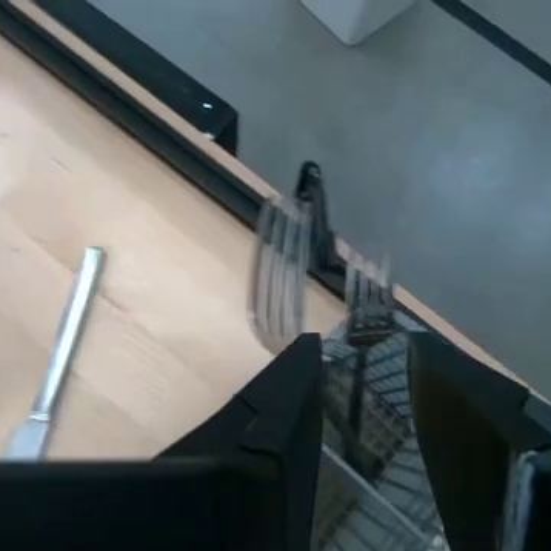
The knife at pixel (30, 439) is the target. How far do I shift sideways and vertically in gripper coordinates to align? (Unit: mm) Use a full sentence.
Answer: To line the gripper up with the knife at pixel (30, 439) in its own frame, it should move 185 millimeters left and 145 millimeters down.
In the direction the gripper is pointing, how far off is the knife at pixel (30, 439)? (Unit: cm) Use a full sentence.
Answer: The gripper's remaining advance to be level with the knife at pixel (30, 439) is 15.2 centimeters.
